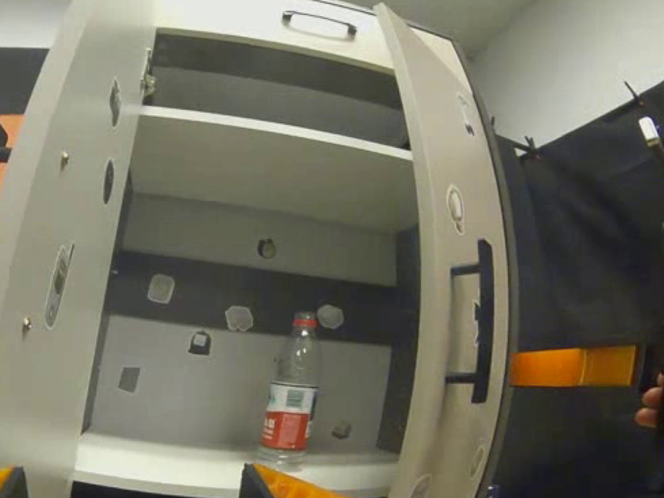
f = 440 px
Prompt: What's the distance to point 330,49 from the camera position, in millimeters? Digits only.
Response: 555

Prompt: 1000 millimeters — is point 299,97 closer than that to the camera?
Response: Yes

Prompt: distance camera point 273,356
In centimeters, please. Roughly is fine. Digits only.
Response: 67

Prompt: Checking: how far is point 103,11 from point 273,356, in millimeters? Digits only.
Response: 590

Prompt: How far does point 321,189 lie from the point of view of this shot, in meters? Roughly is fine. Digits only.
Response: 0.65

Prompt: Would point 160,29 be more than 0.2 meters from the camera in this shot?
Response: Yes

